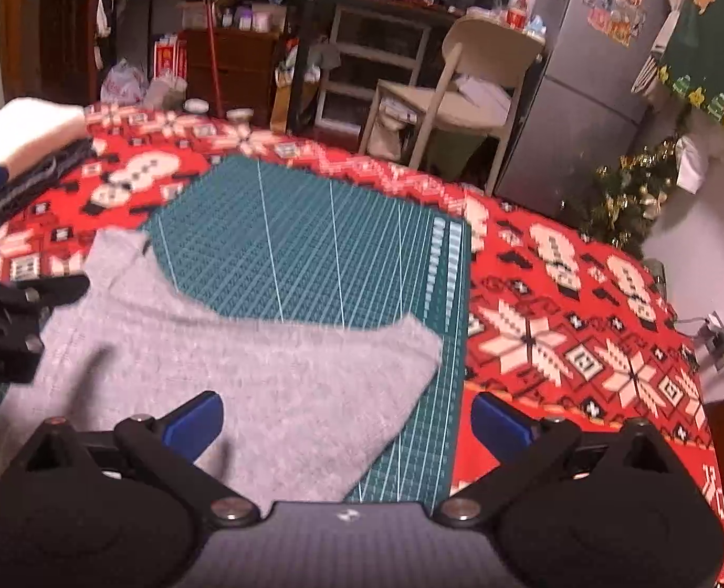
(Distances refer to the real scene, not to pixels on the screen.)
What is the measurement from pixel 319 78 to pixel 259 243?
5.143ft

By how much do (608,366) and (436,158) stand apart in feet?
4.572

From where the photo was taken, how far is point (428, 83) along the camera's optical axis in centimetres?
166.1

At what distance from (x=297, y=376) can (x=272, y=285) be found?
4.11 inches

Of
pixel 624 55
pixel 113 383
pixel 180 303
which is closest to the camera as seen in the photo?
pixel 113 383

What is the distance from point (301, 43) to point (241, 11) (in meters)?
0.426

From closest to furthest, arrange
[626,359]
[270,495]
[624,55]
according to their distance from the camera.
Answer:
[270,495] → [626,359] → [624,55]

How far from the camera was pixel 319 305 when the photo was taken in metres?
0.289

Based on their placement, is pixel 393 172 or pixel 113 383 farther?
pixel 393 172

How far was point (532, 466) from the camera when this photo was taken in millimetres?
66

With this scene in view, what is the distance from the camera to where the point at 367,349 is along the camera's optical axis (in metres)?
0.236

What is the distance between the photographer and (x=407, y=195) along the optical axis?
455 millimetres

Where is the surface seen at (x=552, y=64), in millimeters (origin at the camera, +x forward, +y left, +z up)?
(1184, -743, 887)

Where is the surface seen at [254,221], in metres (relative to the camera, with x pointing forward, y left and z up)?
(0.349, 0.099, 0.068)

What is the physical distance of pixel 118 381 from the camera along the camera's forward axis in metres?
0.184

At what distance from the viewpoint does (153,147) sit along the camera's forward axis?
0.423 meters

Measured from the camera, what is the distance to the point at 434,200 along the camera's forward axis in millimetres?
459

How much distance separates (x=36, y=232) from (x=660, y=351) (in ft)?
2.187

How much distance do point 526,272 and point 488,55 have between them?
0.812 meters

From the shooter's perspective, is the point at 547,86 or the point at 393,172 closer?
the point at 393,172

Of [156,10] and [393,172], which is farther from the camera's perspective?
[156,10]

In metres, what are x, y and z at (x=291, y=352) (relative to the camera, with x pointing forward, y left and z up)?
(0.225, 0.041, -0.034)

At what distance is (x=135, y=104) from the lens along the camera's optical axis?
5.363 feet
